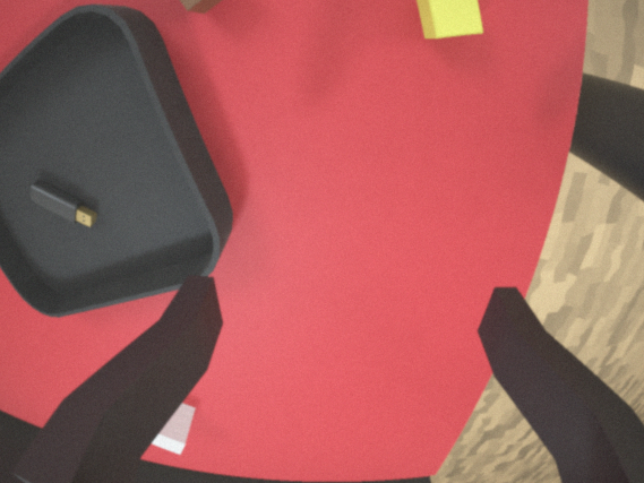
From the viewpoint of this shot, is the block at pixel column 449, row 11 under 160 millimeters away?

Yes

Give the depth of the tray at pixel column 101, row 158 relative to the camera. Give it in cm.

~17.5 centimeters

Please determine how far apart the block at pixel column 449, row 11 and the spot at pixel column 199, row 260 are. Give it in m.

~0.187 meters

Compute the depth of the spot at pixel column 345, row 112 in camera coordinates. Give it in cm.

~16.4 centimeters

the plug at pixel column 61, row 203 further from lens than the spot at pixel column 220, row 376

No

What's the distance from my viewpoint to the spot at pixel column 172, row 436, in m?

~0.276 meters

